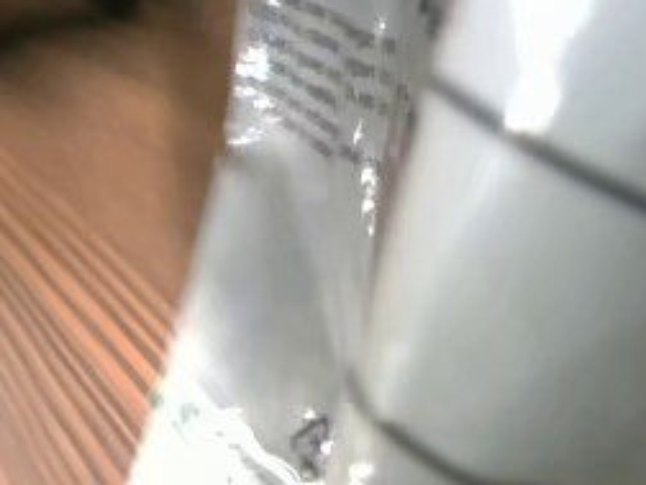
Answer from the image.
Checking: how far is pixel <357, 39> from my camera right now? 115 mm.
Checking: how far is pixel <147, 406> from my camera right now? 177 mm.
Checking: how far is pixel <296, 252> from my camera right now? 128 mm.
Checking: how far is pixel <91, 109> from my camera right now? 196 mm.
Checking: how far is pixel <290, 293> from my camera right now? 129 mm.
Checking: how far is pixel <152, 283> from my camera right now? 173 mm.
